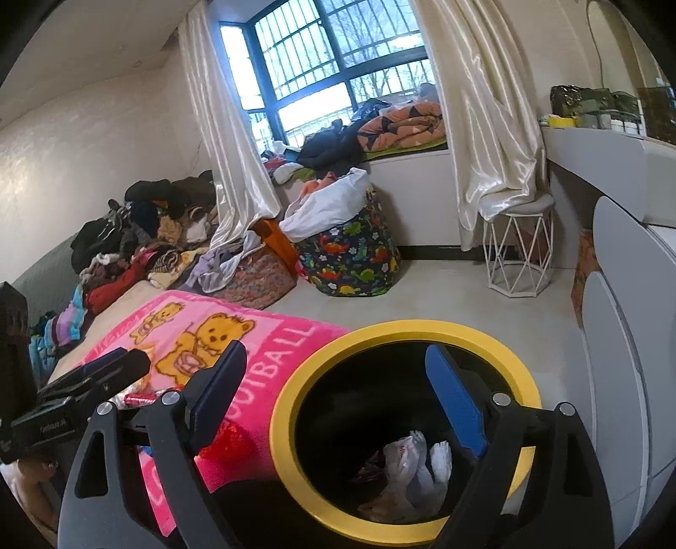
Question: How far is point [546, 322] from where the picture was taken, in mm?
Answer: approx. 785 millimeters

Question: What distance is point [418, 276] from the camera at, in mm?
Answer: approx. 1398 millimeters

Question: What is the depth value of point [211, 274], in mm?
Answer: approx. 1378 millimeters

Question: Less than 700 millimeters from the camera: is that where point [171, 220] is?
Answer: no

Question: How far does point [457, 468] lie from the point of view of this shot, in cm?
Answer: approx. 28.9 centimeters

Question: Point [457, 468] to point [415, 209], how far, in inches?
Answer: approx. 51.4 inches

